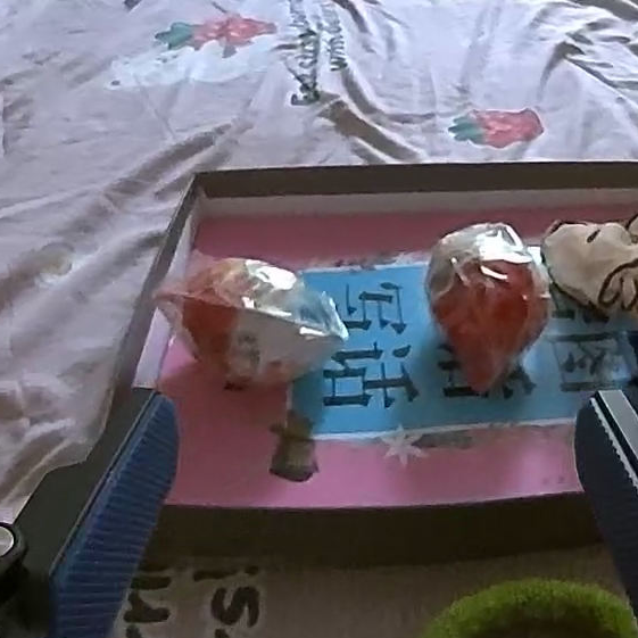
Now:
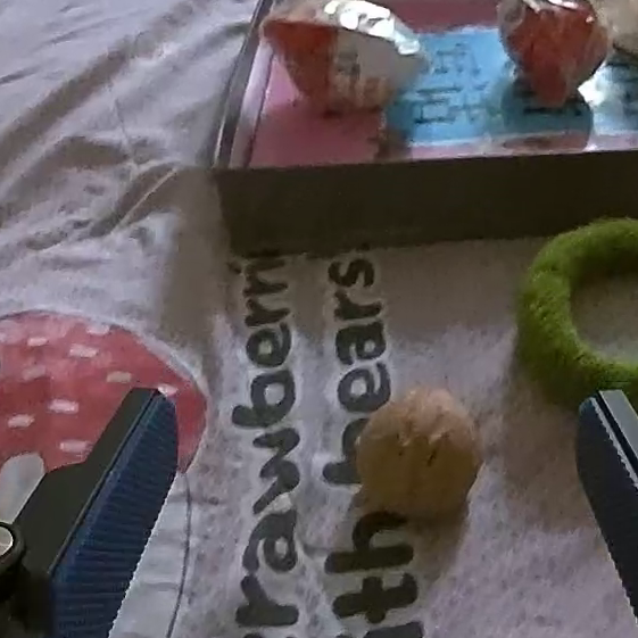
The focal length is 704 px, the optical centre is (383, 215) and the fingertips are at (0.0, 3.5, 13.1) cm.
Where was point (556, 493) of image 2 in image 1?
out of view
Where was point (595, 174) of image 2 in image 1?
[507, 514]
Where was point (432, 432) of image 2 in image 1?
out of view
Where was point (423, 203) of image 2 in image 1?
[313, 537]
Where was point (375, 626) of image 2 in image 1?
out of view
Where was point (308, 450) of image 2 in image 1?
out of view
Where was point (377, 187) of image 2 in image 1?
[260, 525]
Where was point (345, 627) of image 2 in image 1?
out of view
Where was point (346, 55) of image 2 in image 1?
[244, 337]
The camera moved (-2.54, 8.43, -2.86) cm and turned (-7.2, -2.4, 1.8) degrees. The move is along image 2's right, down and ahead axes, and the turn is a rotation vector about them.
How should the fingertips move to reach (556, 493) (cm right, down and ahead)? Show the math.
In image 1: out of view, so can't triangulate
Depth ≈ 17.9 cm
Right of the camera ≈ 4.8 cm
Down from the camera ≈ 7.6 cm
From the fingertips = (right, down, depth) - fingertips = (4.8, 7.6, 17.9) - (0.0, 3.5, 13.1) = (4.8, 4.1, 4.8) cm
Between the fingers? no
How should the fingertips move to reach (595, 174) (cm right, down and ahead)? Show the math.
In image 1: (507, 514)
Lens distortion: too large to triangulate
Depth ≈ 24.7 cm
Right of the camera ≈ 7.7 cm
Down from the camera ≈ -1.5 cm
From the fingertips = (right, down, depth) - fingertips = (7.7, -1.5, 24.7) - (0.0, 3.5, 13.1) = (7.7, -5.0, 11.6) cm
Between the fingers? no
